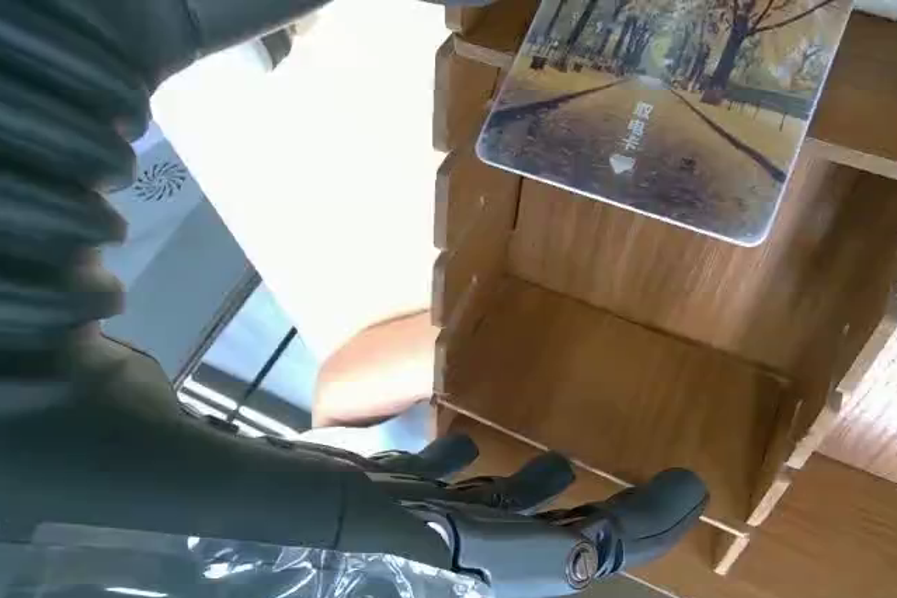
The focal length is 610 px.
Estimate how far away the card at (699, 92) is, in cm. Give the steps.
Real size ≈ 6.1 cm
Edges: (525, 36), (805, 127)
Size in the image = √((805 − 525)² + (127 − 36)²) = 294 px
Distance = focal length × real size ÷ size in the image = 610 × 6.1 ÷ 294 = 12.7 cm
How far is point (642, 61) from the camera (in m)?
0.125
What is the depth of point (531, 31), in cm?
13.2
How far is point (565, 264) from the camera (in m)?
0.207
